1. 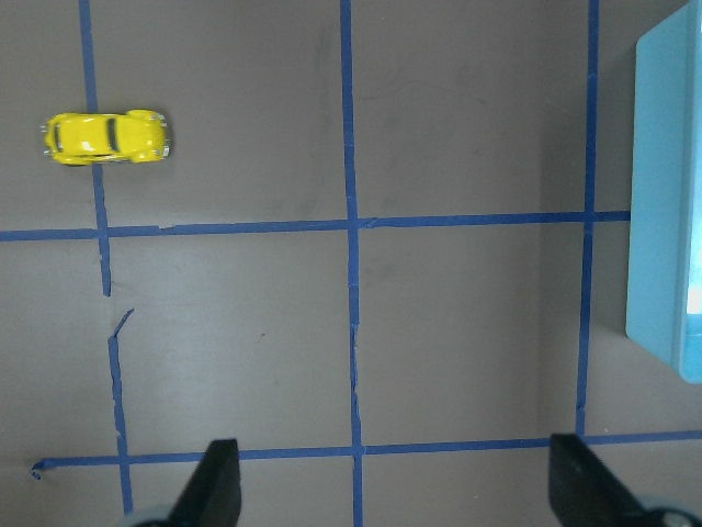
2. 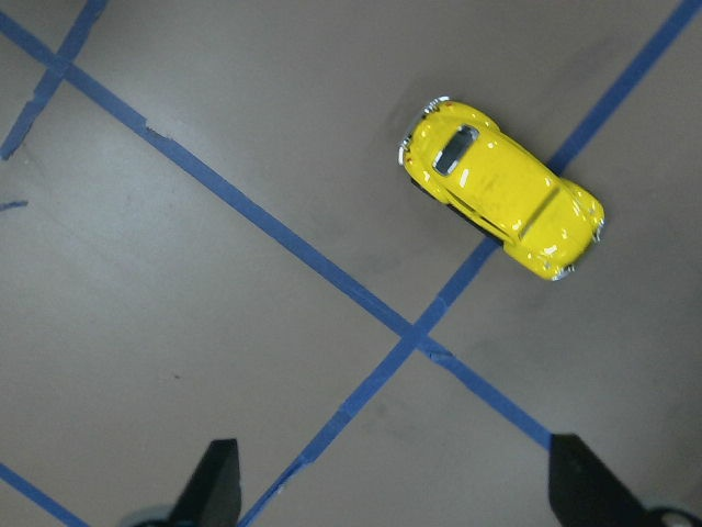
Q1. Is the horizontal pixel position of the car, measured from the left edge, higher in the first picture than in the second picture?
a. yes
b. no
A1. b.

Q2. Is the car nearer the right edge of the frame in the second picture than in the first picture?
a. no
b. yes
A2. b.

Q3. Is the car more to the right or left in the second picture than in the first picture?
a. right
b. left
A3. a.

